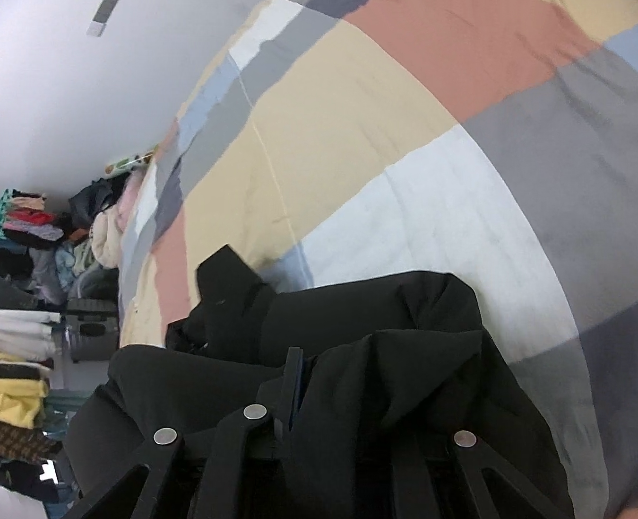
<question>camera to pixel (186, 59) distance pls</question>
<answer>1.223 metres</answer>
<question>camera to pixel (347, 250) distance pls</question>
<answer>0.240 metres</answer>
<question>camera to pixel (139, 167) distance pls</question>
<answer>1.607 metres</answer>
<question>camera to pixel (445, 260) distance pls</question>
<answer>0.179 metres</answer>
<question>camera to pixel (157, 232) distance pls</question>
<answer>0.646 metres</answer>
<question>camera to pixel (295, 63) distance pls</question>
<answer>0.341 metres</answer>
